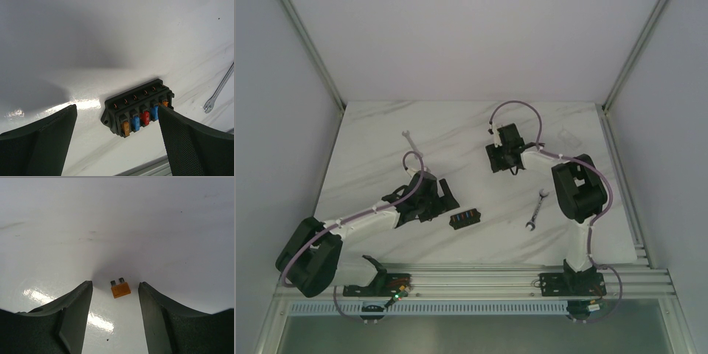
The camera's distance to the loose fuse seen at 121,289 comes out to 6.0 in.
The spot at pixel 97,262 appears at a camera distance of 5.8 in.
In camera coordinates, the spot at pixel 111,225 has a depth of 5.5 in.
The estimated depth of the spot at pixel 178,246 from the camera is 5.5 in.
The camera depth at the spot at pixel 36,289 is 6.3 in.
